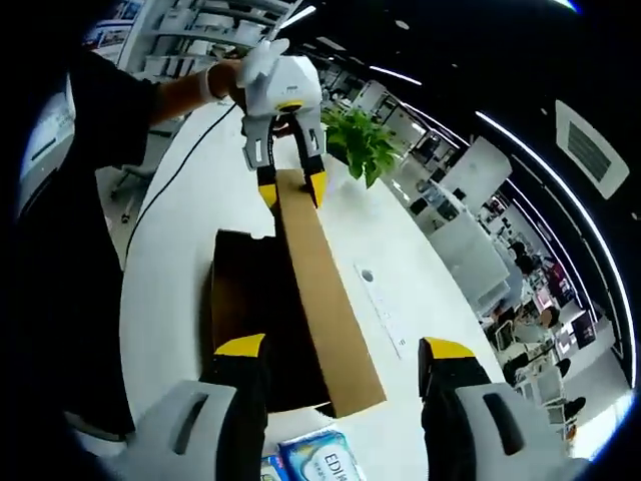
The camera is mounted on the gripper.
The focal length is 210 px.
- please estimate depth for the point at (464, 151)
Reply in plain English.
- The estimated depth of the point at (464, 151) from the camera is 14.0ft.
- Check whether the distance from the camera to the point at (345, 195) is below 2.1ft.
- no
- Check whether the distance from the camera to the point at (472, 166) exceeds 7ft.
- yes
